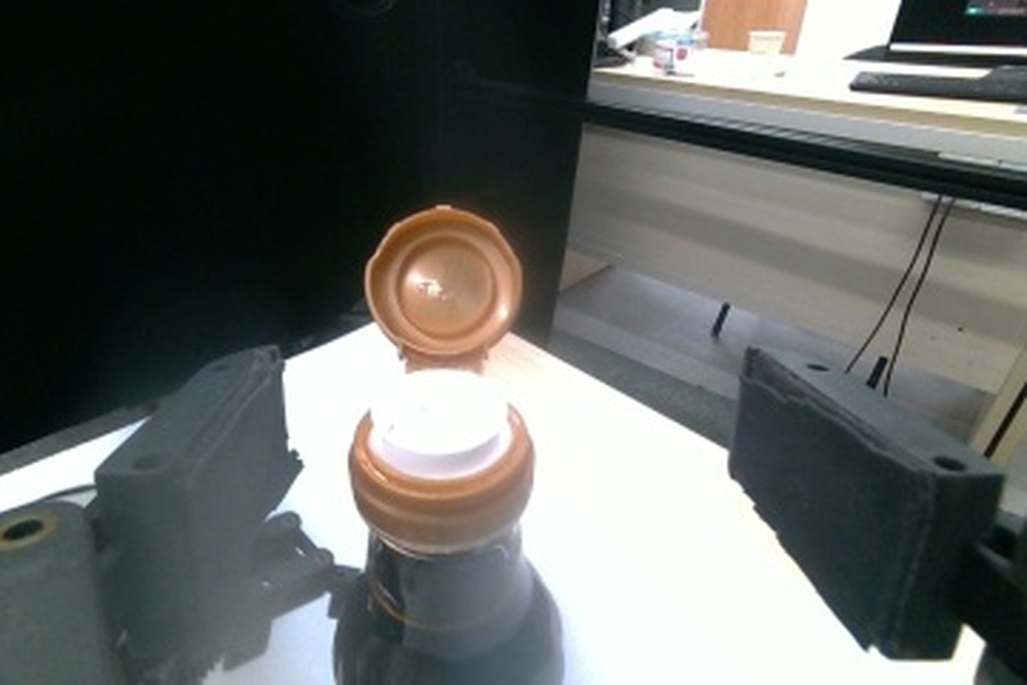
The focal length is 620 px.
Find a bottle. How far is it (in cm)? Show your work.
Position in the image: (446, 620)
Edge pixels: (352, 446), (532, 446)
Size in pixels = 532 - 352 = 180 px
Real size ~ 3.8 cm
Depth = focal length * real size / size in pixels = 620 * 3.8 / 180 = 13.1 cm
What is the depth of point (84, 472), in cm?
45.4
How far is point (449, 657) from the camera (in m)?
0.144
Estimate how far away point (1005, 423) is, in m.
1.206
